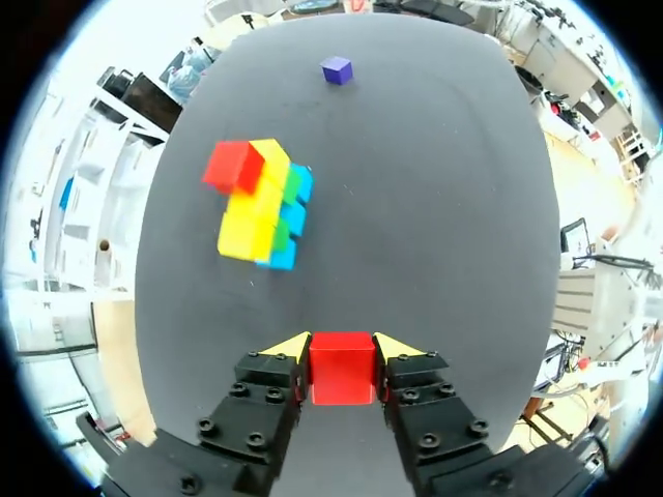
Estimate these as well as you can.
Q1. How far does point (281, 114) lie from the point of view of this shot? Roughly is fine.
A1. 10 inches.

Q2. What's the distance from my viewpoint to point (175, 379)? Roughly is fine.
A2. 9 inches.

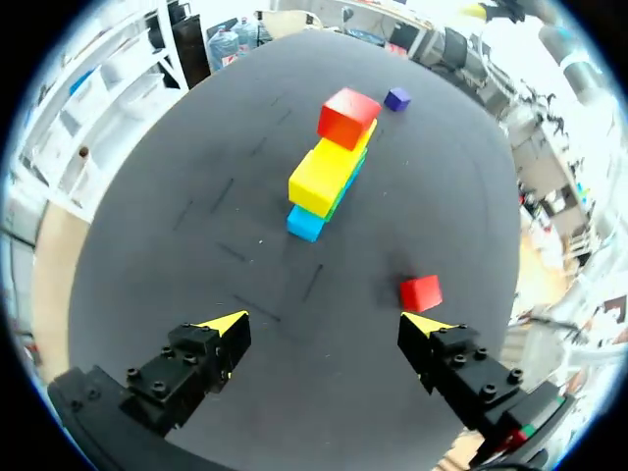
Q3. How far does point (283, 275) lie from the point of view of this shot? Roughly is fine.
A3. 8 inches.

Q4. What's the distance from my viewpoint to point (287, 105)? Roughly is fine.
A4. 10 inches.

